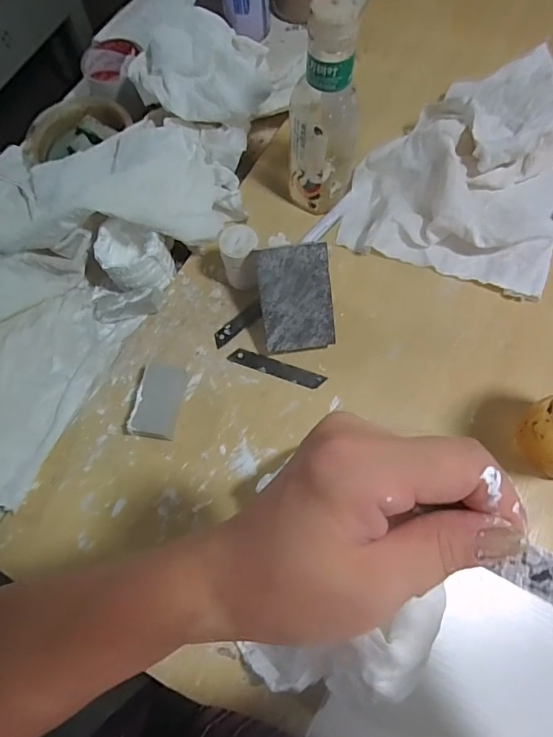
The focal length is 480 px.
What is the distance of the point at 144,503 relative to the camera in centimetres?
43.5

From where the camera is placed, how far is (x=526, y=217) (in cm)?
51.0

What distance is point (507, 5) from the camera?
653 millimetres

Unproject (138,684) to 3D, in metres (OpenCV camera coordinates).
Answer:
(-0.126, 0.289, 0.435)

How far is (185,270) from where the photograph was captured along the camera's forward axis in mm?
523

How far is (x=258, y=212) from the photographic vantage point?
551 millimetres

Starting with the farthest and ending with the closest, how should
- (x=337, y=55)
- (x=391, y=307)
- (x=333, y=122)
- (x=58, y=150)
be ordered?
(x=58, y=150) > (x=391, y=307) > (x=333, y=122) > (x=337, y=55)

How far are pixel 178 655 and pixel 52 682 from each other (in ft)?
0.664

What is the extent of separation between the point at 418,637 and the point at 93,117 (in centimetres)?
65.8

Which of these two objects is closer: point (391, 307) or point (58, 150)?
point (391, 307)

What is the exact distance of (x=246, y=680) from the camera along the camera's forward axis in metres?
0.384

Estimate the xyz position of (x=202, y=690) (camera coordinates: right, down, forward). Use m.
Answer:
(-0.059, 0.257, 0.379)

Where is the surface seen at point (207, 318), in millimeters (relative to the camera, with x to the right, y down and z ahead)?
(-73, -53, 502)

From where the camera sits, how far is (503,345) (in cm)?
48.0

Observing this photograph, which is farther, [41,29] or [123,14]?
[41,29]

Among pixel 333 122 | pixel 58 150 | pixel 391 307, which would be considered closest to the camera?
pixel 333 122

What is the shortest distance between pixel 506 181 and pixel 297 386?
32.1 cm

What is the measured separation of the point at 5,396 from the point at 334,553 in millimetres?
449

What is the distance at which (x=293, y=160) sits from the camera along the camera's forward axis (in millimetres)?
493

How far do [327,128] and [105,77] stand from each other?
1.220ft

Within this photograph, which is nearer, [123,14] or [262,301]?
[262,301]

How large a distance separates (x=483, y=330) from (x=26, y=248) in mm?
491

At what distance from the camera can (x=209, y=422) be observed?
18.17 inches
